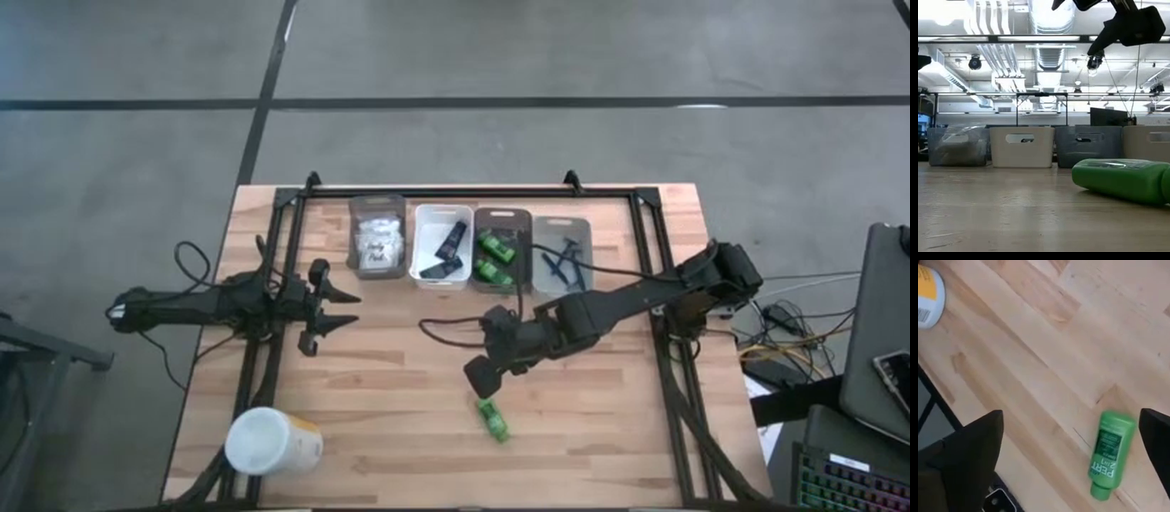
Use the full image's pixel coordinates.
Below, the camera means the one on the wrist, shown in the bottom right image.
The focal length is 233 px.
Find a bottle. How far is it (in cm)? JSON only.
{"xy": [1108, 453], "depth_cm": 24.6}
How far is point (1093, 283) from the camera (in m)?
0.272
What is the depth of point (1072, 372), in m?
0.292
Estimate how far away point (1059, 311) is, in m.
0.296
